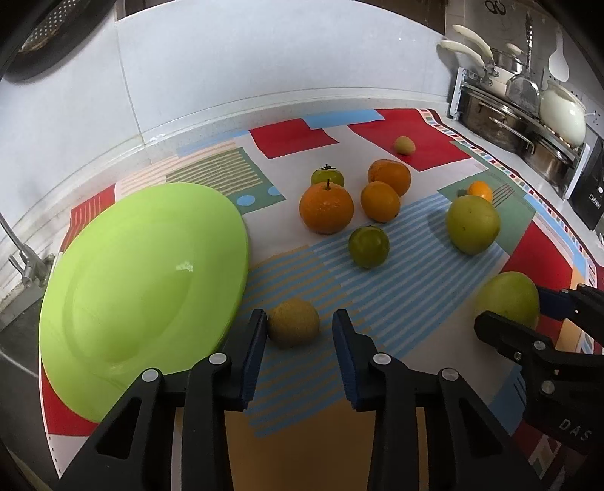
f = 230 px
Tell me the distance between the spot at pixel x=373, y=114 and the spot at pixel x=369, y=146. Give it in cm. ~12.9 centimeters
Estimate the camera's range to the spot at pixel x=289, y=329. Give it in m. ~0.112 meters
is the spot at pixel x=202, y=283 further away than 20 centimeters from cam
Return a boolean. false
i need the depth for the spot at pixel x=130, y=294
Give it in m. ~0.141 meters
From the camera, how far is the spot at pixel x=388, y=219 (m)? ~0.179 meters
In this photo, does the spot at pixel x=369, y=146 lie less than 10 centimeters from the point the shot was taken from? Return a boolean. false
